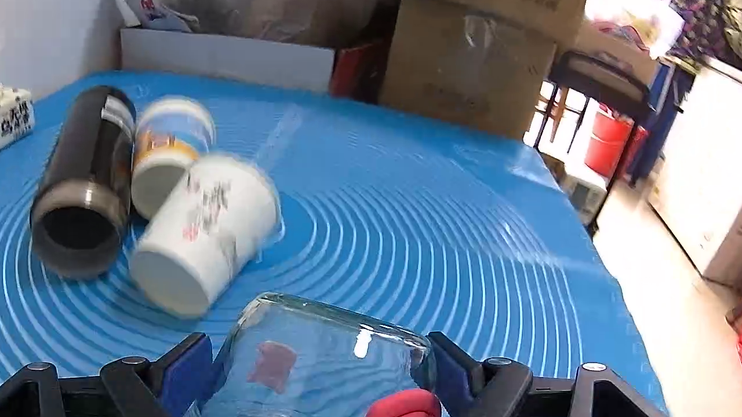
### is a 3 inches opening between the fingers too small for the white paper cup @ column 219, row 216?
no

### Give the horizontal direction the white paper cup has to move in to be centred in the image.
right

